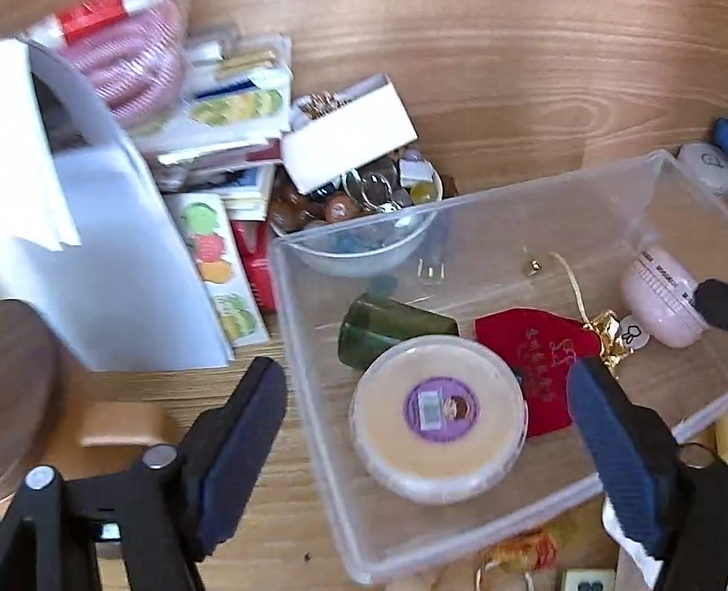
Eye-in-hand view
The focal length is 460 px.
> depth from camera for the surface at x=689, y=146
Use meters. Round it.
0.33
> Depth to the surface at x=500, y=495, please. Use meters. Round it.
0.20
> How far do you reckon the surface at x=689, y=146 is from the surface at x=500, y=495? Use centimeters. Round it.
35
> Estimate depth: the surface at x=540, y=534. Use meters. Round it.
0.17
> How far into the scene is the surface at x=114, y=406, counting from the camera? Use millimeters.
154
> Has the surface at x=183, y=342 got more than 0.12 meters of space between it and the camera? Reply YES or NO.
YES.
